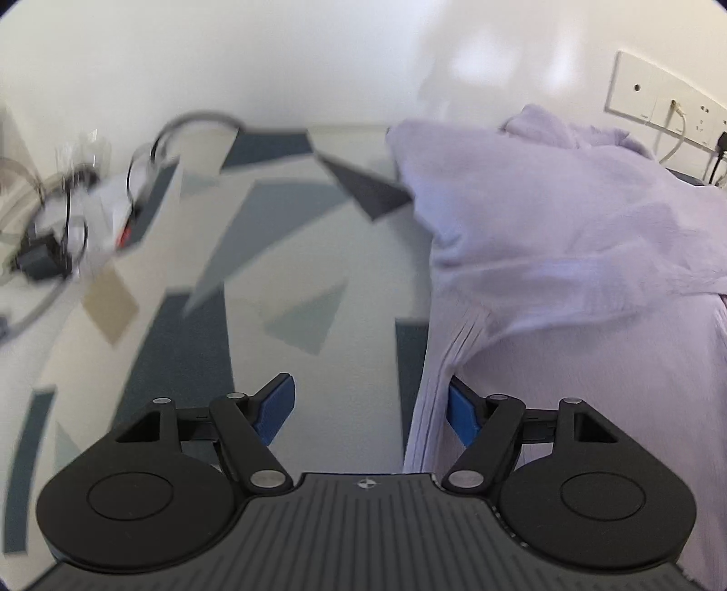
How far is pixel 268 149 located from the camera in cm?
33.4

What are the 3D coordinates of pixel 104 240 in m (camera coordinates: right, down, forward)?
(-0.279, -0.068, 0.286)

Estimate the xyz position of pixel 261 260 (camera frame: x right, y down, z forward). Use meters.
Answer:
(-0.073, -0.031, 0.236)

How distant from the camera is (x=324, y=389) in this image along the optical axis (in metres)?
0.17

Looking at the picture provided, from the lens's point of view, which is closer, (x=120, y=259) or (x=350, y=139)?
(x=120, y=259)

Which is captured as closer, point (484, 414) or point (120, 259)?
point (484, 414)

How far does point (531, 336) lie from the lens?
16.8 centimetres

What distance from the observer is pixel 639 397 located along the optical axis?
13.8 cm

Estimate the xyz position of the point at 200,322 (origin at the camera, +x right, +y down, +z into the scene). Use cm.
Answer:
(-10.9, 1.2, 20.9)

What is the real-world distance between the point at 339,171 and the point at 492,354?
216 millimetres

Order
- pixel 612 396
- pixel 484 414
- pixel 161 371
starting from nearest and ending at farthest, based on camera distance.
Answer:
pixel 484 414, pixel 612 396, pixel 161 371

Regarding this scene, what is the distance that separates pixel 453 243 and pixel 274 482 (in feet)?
0.53

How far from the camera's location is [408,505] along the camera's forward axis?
2.14 inches

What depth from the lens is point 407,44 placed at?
0.920ft

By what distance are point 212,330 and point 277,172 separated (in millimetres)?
175

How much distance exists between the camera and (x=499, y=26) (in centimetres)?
25.1

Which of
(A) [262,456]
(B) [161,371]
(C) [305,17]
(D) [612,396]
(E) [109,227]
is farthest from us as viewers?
(E) [109,227]

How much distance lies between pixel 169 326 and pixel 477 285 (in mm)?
198

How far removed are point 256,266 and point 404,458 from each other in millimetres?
161

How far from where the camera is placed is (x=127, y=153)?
14.00 inches

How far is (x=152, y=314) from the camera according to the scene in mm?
216

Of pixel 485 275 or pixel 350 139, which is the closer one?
pixel 485 275

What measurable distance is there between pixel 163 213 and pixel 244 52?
0.645 ft
